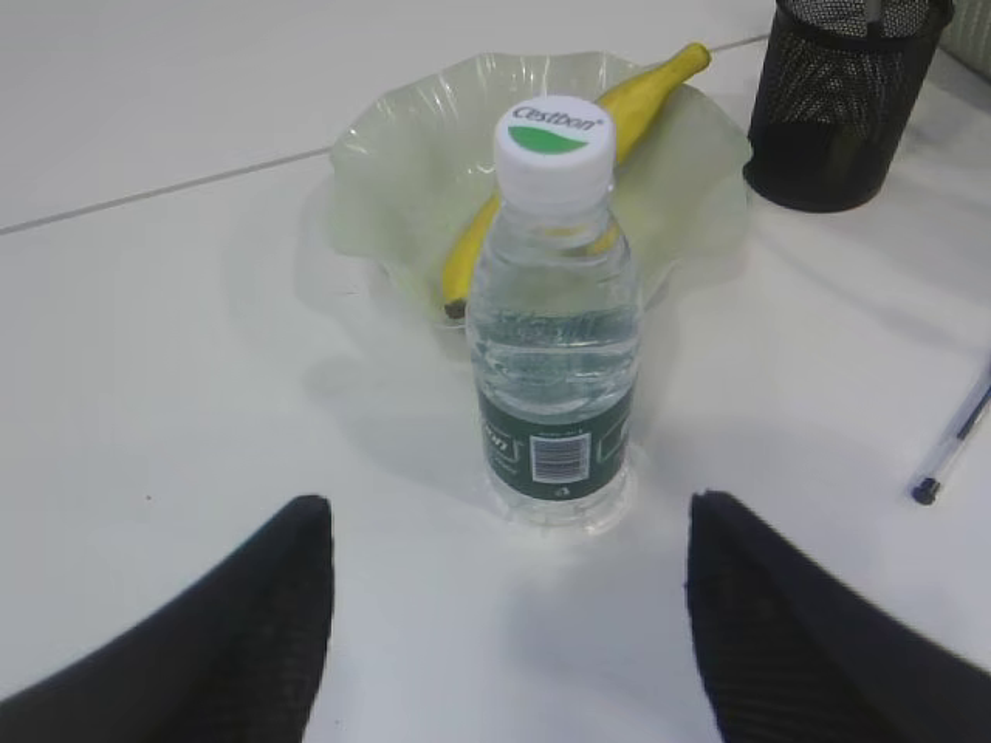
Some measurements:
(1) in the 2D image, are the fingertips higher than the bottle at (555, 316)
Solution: Nope.
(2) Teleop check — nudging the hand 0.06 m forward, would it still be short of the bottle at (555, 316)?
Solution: Yep
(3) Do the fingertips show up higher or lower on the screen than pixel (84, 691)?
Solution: In the frame, the fingertips appear higher than pixel (84, 691).
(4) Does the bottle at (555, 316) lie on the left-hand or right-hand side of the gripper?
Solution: Right, as far as I can tell.
